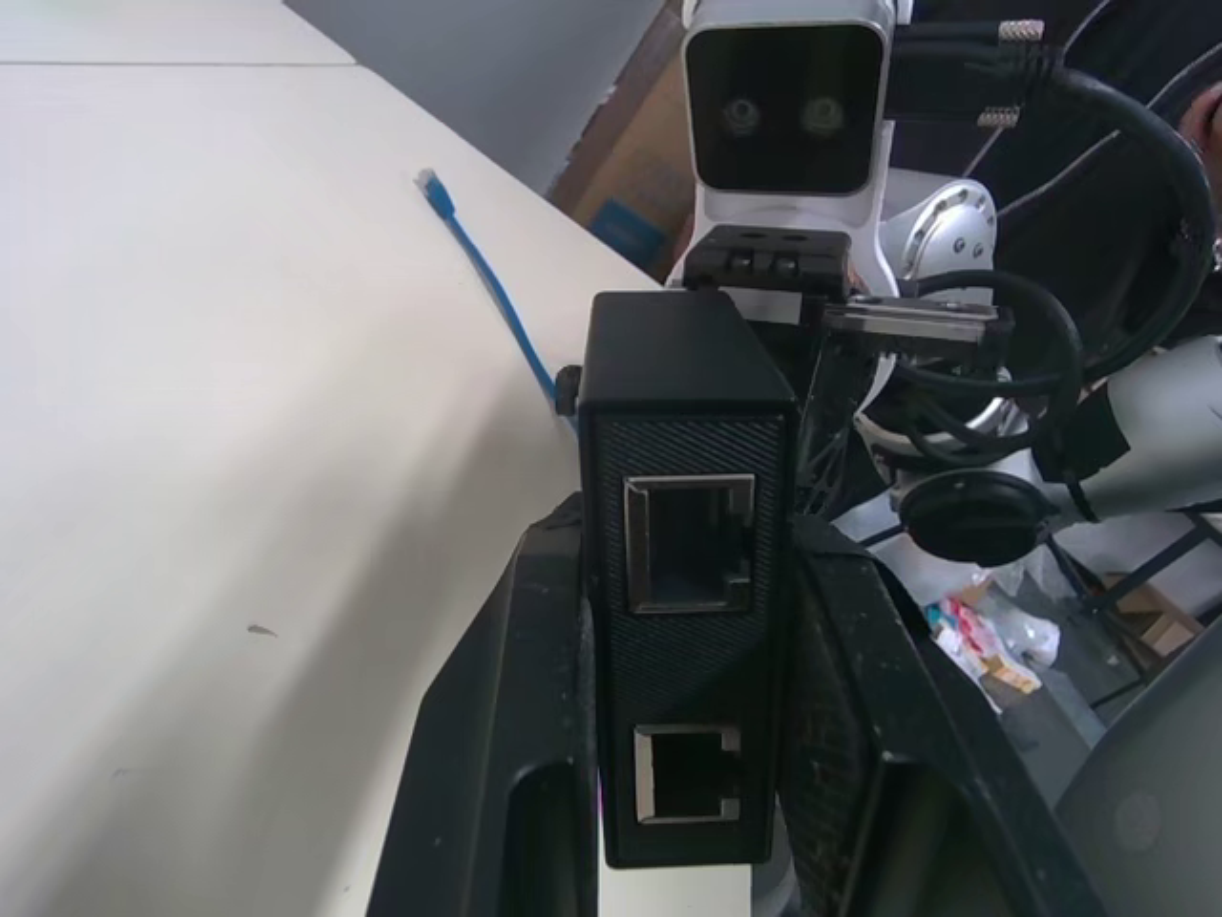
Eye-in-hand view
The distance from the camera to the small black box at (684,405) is 7.3 cm.
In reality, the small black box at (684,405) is 2.0 cm wide.
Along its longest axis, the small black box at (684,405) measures 7.6 cm.
